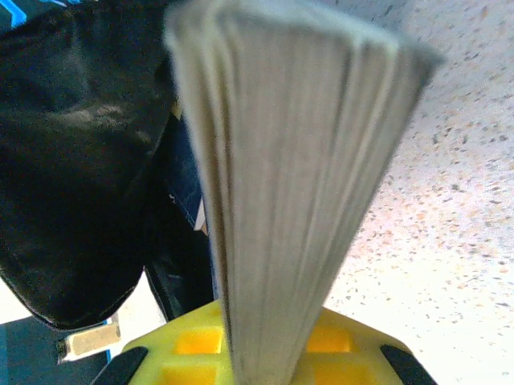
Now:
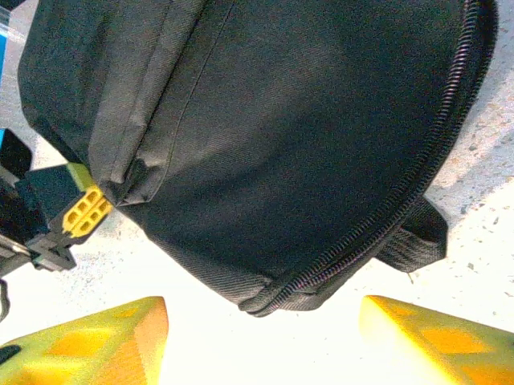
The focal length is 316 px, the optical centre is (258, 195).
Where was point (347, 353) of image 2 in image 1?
[376, 297]
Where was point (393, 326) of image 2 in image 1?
on the gripper
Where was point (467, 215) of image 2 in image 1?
[439, 143]
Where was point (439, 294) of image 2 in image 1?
[436, 222]
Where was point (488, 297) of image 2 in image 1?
[478, 211]
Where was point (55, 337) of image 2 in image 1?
on the gripper
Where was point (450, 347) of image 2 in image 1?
on the gripper
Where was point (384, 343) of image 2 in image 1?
on the gripper
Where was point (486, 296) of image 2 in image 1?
[475, 210]
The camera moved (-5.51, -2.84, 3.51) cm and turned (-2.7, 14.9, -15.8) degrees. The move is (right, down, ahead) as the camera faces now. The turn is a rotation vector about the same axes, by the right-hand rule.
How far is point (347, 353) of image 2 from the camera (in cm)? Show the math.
Match in image 1: (376, 297)
Lens distortion: small
Corrected for the turn = (376, 297) rotated by (2.7, -14.9, 15.8) degrees = (261, 292)
Parallax in x = 261 - 347 = -86 px
Pixels from centre = 261 - 258 = 3 px
Depth = (focal length * move right - pixels from centre * move ahead) / parallax = (316 * (-5.51) - 3 * 3.51) / (-86) = (-1741.16 - 10.53) / (-86) = -1751.69 / (-86) = 20.4 cm
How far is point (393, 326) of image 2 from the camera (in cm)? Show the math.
Match in image 1: it moves with the camera, so can't triangulate
Depth ~ 7.1 cm
